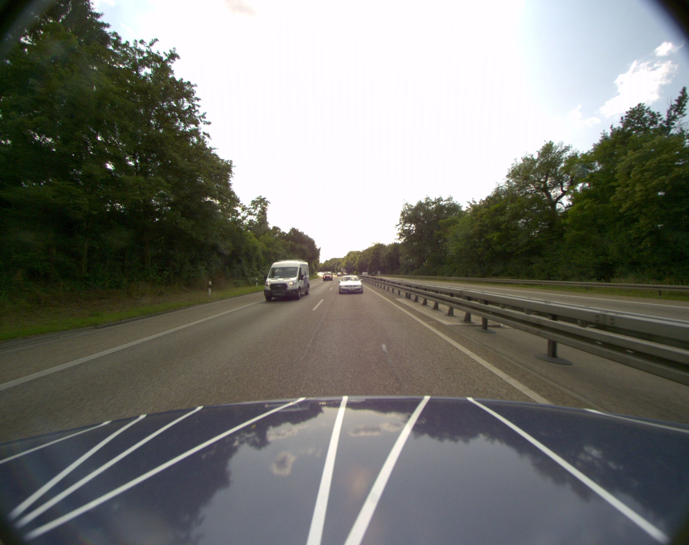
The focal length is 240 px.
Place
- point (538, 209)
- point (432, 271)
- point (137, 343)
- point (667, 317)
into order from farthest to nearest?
point (432, 271) > point (538, 209) > point (667, 317) > point (137, 343)

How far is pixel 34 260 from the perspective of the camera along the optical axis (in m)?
9.24

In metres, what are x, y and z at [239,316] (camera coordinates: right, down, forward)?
(-4.42, 1.69, 10.03)

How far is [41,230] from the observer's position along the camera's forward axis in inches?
377

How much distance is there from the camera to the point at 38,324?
25.3ft

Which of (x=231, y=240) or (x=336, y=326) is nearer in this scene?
(x=336, y=326)

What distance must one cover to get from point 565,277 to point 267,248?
36009mm

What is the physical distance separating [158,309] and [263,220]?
4497 centimetres

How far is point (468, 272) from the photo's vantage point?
3844 cm

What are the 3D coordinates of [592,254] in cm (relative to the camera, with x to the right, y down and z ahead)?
(1955, -163, 1915)

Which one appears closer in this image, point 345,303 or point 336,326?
point 336,326

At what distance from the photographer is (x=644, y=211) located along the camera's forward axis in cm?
1487

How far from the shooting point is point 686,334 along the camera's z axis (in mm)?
7031

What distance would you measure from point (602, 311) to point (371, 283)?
74.5ft

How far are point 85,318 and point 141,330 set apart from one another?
3.28 m

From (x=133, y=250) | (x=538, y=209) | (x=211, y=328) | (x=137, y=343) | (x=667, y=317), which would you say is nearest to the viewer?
(x=137, y=343)

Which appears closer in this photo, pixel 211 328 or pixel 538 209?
pixel 211 328

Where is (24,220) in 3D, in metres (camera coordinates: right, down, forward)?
(-12.09, -2.06, 9.11)

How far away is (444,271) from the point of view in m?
47.1

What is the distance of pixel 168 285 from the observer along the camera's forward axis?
51.8 feet

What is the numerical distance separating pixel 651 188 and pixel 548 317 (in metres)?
15.5

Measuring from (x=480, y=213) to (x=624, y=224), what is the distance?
16.0 meters

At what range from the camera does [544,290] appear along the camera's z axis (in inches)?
804
